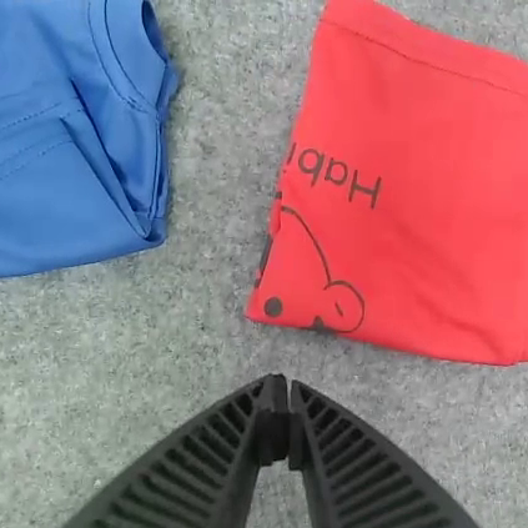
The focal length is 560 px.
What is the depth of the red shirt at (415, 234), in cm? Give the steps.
Actual span ~ 16.2 cm
Edge pixels: (388, 346), (463, 41)
Span in the image = sqrt((463 - 388)**2 + (346 - 41)**2) = 314 px
Distance = focal length * actual span / span in the image = 560 * 16.2 / 314 = 28.9 cm
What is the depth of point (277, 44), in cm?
30.3
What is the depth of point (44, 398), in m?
0.265
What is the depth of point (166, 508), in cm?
8.9
